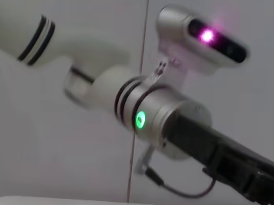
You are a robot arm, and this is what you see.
the surface at <99, 129> camera distance: 0.768 meters
the surface at <265, 8> → the surface at <239, 72> length: 0.107 meters
lens-to-surface at <80, 118> distance: 0.761 meters
the surface at <137, 151> distance from the surface at <80, 118>: 0.111 meters
